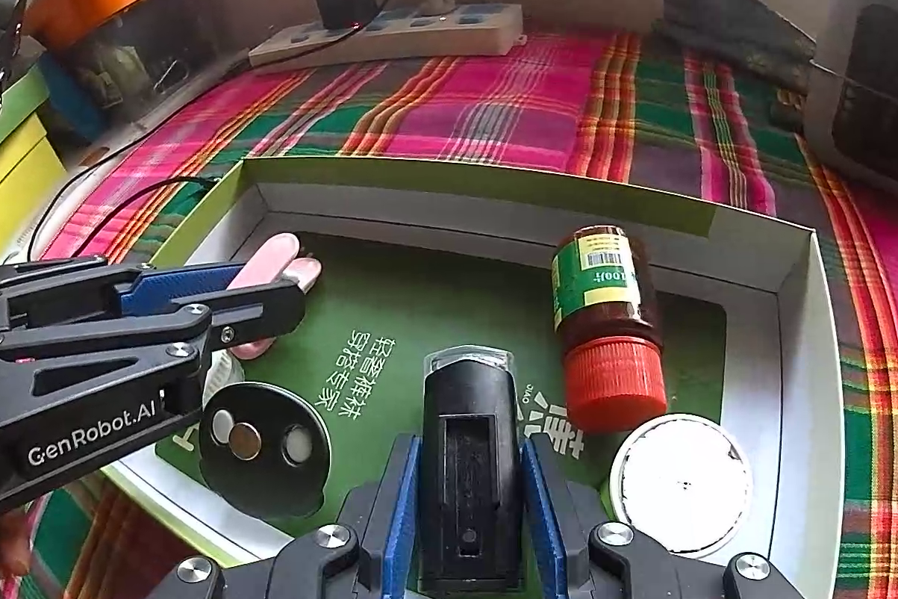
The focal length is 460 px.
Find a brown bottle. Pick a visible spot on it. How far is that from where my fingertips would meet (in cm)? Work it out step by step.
Where the fingertips would meet: pixel (471, 459), depth ≈ 12.9 cm
Brown bottle: pixel (609, 325), depth ≈ 11.5 cm
Forward = object depth − fingertip depth = 11.5 − 12.9 = -1.4 cm
Right of the fingertips ≈ 3.6 cm
Down from the fingertips ≈ -3.8 cm
Straight-line distance = √(forward² + right² + down²) = √((-1.4)² + 3.6² + (-3.8)²) = 5.4 cm
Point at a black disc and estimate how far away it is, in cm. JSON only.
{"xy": [266, 448], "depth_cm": 11.9}
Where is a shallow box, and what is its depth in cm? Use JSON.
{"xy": [799, 310], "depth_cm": 12.4}
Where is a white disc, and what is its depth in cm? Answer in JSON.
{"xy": [684, 485], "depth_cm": 8.8}
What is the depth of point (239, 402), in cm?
12.2
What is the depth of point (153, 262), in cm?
15.5
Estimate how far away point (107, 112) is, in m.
0.39
